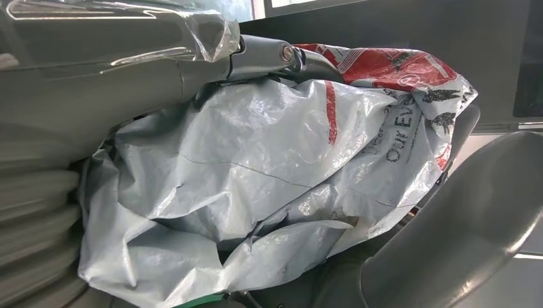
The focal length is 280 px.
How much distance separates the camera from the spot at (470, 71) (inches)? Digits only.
11.7
